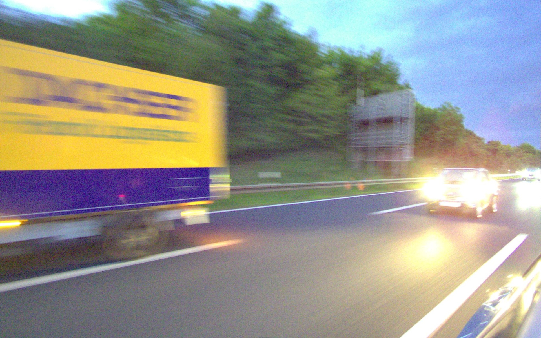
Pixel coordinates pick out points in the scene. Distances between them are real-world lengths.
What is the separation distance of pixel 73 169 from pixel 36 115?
779 millimetres

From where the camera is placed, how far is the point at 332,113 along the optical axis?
23.6 metres

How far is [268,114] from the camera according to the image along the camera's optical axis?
839 inches

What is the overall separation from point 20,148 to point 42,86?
819mm

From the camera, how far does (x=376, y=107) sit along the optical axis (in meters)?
24.1

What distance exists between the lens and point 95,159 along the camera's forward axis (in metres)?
4.05

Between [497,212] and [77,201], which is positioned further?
[497,212]

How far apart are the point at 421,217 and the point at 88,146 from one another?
852 cm

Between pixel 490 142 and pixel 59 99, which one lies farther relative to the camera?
pixel 490 142

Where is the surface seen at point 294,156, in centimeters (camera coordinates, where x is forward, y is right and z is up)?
(2178, 213, 71)

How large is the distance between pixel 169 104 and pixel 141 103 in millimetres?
446

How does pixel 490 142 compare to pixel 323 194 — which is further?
pixel 490 142

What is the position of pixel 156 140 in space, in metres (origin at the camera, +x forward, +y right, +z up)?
(4.66, -1.83, 0.40)

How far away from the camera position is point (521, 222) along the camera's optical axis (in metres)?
7.63

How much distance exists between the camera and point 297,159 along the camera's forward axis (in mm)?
21459

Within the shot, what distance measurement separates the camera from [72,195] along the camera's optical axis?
3.83 m

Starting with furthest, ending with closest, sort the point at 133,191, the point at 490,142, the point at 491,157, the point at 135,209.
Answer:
the point at 490,142
the point at 491,157
the point at 135,209
the point at 133,191

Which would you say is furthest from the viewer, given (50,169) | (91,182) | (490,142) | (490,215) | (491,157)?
(490,142)

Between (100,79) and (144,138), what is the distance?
1013mm

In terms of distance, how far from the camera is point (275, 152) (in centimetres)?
2001

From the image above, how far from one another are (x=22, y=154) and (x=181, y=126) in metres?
2.19

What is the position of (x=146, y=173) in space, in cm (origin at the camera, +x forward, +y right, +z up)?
(453, -195, -12)

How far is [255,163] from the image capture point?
720 inches
